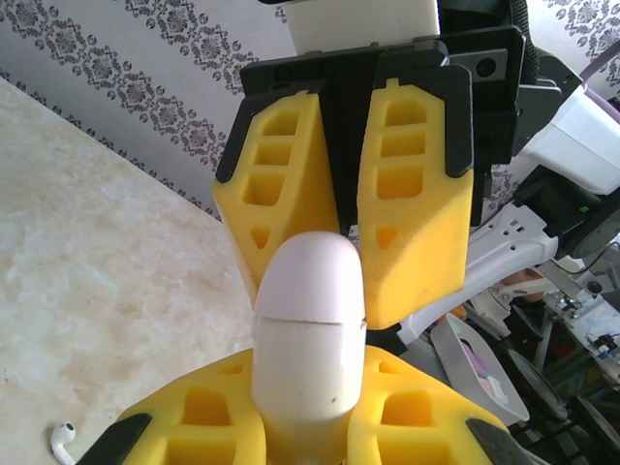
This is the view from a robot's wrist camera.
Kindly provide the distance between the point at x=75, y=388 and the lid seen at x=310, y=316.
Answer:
Approx. 32 cm.
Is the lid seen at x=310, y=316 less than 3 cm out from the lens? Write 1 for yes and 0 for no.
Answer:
0
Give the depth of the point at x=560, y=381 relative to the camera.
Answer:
Approx. 329 cm.
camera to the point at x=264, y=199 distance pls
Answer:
Approx. 11 cm.
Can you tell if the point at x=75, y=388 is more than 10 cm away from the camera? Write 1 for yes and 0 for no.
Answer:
1
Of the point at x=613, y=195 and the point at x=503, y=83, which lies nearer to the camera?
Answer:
The point at x=503, y=83.
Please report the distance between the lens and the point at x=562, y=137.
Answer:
Approx. 28 cm.
